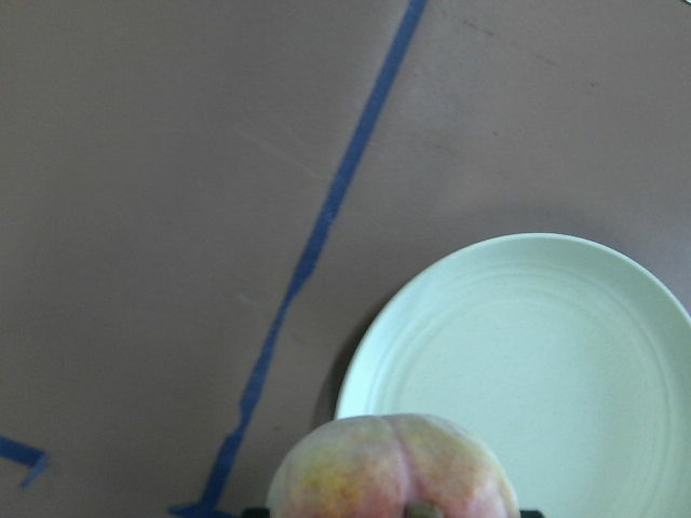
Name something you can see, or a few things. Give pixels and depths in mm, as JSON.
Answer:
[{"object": "peach", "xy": [393, 469], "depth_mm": 132}]

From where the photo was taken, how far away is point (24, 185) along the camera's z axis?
0.26 meters

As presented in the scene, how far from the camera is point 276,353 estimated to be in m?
0.27

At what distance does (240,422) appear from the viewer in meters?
0.26

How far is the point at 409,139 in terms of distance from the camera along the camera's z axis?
28.3 centimetres

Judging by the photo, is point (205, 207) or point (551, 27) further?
point (551, 27)

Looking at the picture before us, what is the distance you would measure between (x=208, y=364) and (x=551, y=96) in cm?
24.8

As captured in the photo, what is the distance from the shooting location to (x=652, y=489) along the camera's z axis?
0.900 ft

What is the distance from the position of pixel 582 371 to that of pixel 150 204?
10.04 inches

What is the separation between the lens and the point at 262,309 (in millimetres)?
268

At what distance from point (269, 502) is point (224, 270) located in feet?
0.48

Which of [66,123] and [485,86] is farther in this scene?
[485,86]

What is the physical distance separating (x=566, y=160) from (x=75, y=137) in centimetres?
27.4

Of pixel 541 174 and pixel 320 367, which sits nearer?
pixel 320 367

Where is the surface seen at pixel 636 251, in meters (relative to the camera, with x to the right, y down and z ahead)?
(0.172, -0.003, 0.296)

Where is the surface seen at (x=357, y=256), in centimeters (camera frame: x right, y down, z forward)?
(0.6, -0.1, 27.5)

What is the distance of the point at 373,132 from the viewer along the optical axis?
0.922 ft

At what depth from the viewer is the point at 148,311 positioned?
26.3 centimetres
